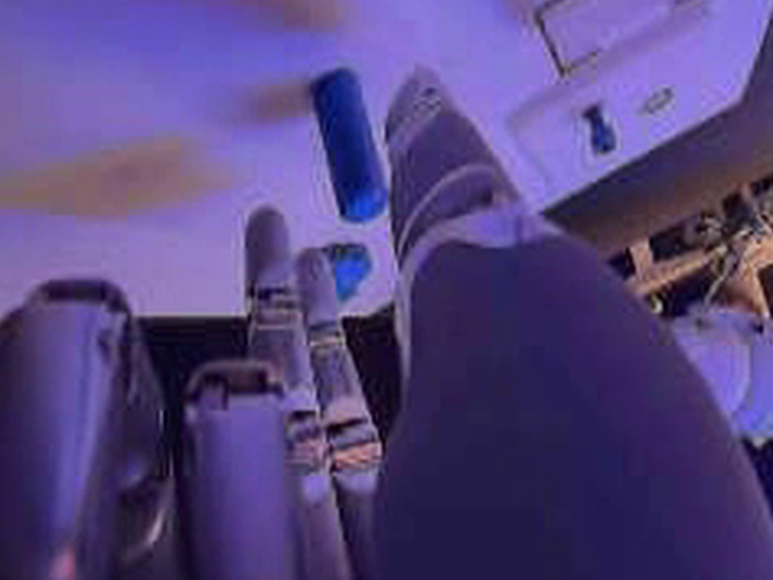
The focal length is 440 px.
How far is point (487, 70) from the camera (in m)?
0.170
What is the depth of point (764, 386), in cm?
38.9
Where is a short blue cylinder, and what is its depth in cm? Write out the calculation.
Position in the image: (357, 167)
Opposite edges: (332, 74), (368, 220)
Apparent size = sqrt((368 - 332)**2 + (220 - 74)**2) = 150 px
True size ~ 4.2 cm
Depth = focal length * true size / apparent size = 440 * 4.2 / 150 = 12.3 cm
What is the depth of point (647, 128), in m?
0.268
